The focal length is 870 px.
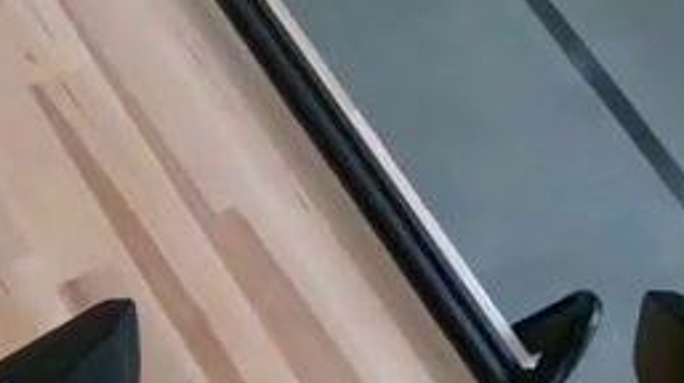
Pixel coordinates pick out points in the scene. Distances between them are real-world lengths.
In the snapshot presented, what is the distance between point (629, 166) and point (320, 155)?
1.486 meters

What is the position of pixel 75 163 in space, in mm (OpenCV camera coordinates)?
(-147, -16, 472)

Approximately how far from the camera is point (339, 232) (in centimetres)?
51.9

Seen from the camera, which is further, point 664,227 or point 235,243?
point 664,227

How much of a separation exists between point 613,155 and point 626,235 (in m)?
0.187

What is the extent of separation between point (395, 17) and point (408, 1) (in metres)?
0.063

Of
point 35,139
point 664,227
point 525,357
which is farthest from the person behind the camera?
point 664,227

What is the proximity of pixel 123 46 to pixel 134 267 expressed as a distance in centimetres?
14.1

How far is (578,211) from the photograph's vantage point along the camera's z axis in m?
1.767

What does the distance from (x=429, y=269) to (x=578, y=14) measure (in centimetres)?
165.7

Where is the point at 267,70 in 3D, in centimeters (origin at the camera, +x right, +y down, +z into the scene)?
(-4.8, -7.7, 54.8)

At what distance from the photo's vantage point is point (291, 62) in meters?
0.547

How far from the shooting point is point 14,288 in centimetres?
43.1

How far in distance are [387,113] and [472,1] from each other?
1.321 feet

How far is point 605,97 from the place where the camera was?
194.7cm

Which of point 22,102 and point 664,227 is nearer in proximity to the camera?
point 22,102

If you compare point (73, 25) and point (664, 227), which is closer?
point (73, 25)

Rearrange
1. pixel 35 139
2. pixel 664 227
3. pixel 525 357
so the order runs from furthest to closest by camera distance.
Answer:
pixel 664 227, pixel 525 357, pixel 35 139

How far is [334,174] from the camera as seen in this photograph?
53.6cm

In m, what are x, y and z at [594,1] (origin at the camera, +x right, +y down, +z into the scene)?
(0.599, -0.454, 2.082)

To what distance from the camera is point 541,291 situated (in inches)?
64.66

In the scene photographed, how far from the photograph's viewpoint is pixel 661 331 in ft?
0.329

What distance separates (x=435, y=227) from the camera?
54.5 centimetres
